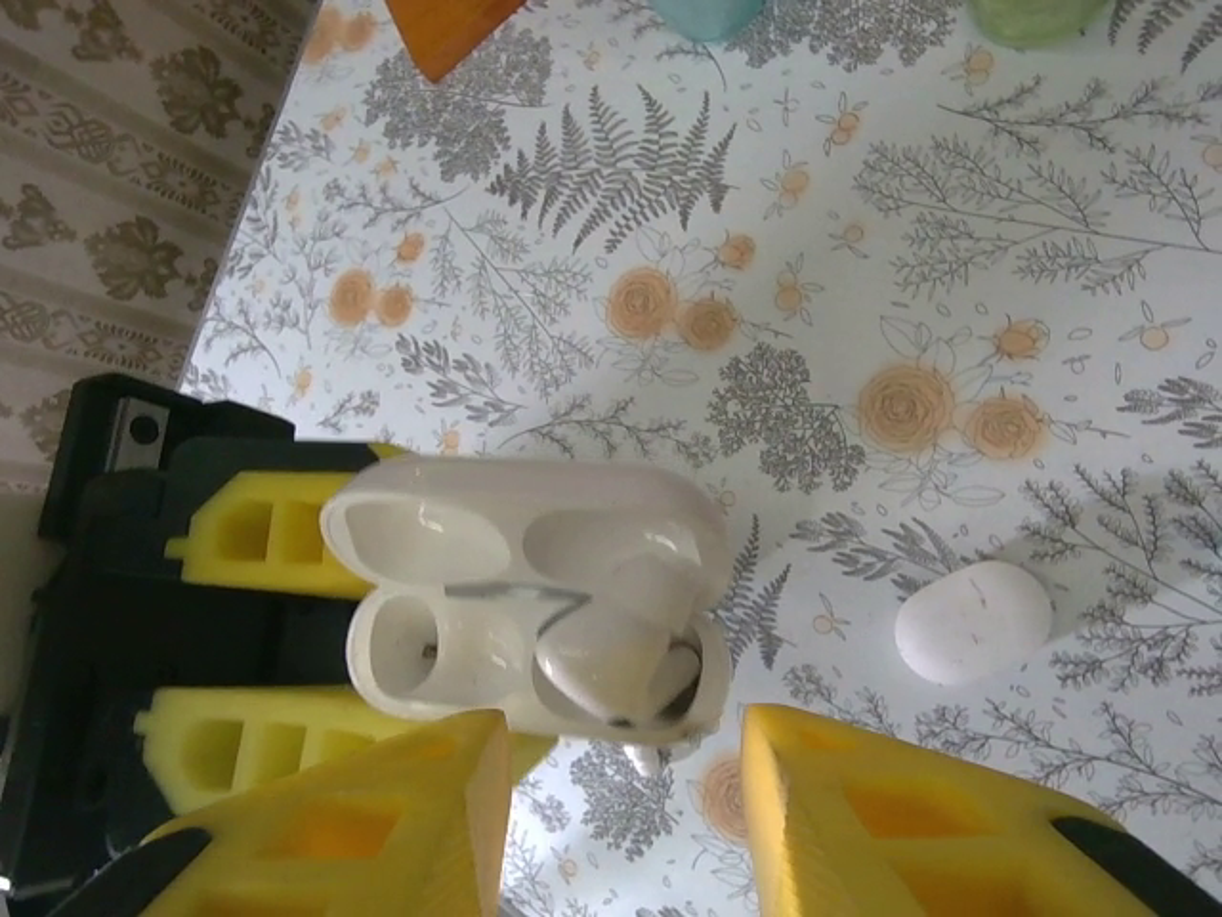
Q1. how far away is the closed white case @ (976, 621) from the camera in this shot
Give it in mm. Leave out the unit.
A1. 288

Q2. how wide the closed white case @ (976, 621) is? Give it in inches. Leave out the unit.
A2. 1.6

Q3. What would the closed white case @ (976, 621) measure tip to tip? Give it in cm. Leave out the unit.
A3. 6.1

